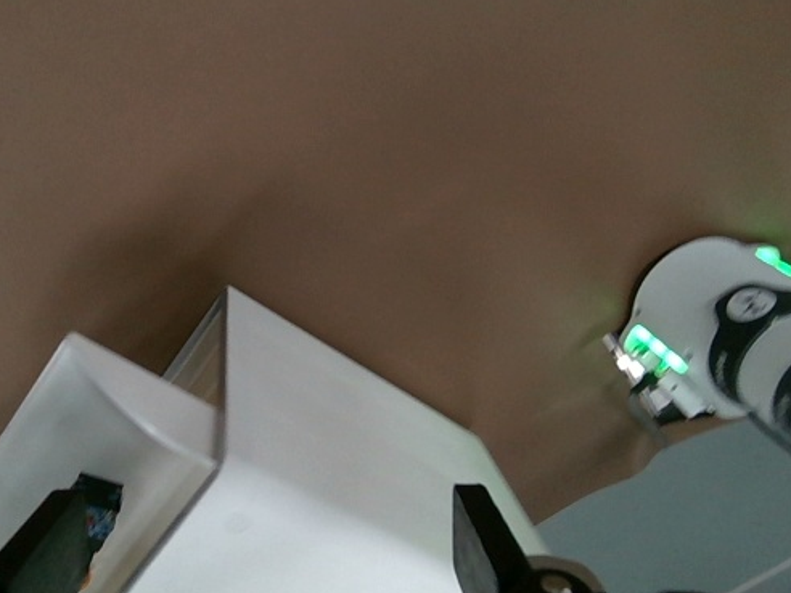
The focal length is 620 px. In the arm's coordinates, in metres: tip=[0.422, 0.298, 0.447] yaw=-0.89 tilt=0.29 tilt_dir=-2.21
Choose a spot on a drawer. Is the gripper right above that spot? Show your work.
Drawer: at (98, 413)
Spot straight below the gripper: (258, 147)
Error right in the picture ≈ -0.105 m
Error up in the picture ≈ -0.109 m
Picture right, in the arm's axes = (cos(yaw), sin(yaw)) = (cos(-0.89), sin(-0.89)) = (0.629, -0.777)
Picture up, in the arm's axes = (-sin(yaw), cos(yaw)) = (0.777, 0.629)
Move = error right * picture right + error up * picture up = -0.105 * (0.629, -0.777) + (-0.109) * (0.777, 0.629) = (-0.151, 0.013) m
Goal = tip + move = (0.422, 0.298) + (-0.151, 0.013) = (0.271, 0.311) m
Distance to move = sqrt((-0.151)^2 + 0.013^2) = 0.152 m
Lined up (within 0.02 m)? 0.152 >= 0.02, so no
